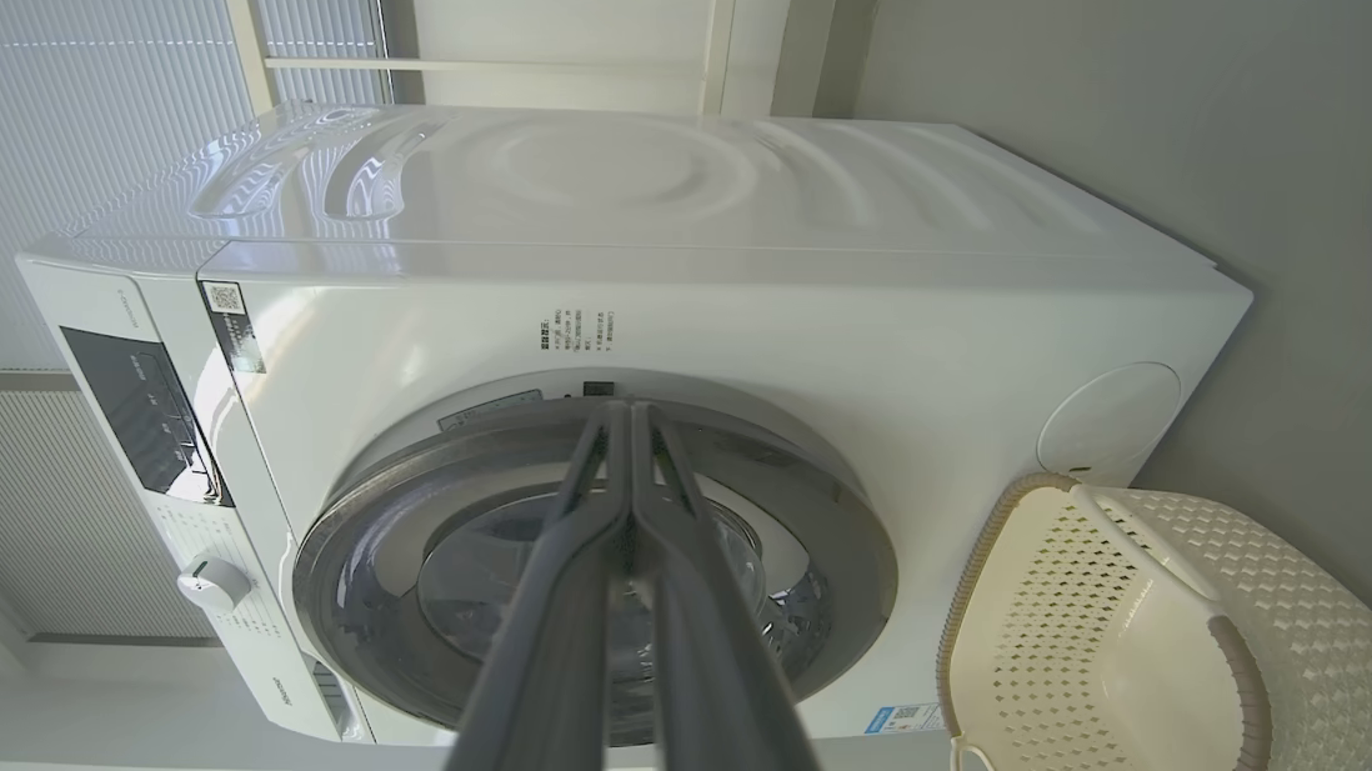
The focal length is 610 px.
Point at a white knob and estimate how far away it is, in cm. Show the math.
Position in the image: (215, 585)
Opposite edges: (190, 564), (236, 604)
Size in pixels = √((236 - 190)² + (604 - 564)²) = 61 px
Actual size ≈ 5.0 cm
Depth = focal length × actual size / size in pixels = 610 × 5.0 / 61 = 50.0 cm
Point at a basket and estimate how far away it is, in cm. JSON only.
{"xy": [1158, 647], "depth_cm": 46.4}
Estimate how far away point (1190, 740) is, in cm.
43.3
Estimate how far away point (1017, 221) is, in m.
0.438
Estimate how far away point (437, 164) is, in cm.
49.9
